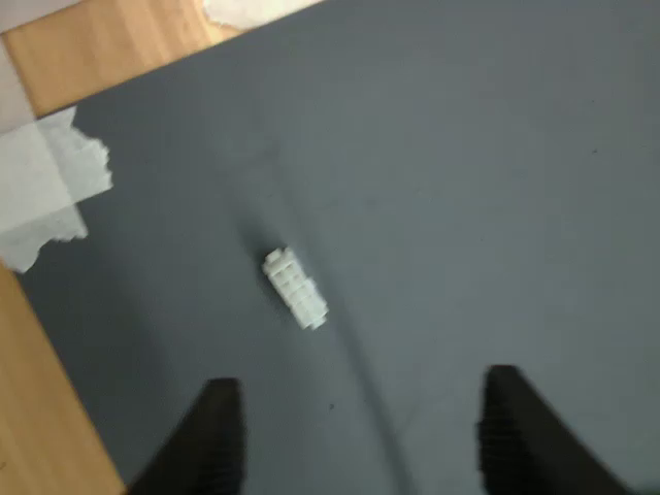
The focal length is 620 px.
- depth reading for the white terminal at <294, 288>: 21.5 centimetres
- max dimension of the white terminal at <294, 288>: 3.2 centimetres
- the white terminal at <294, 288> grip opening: 1.2 centimetres
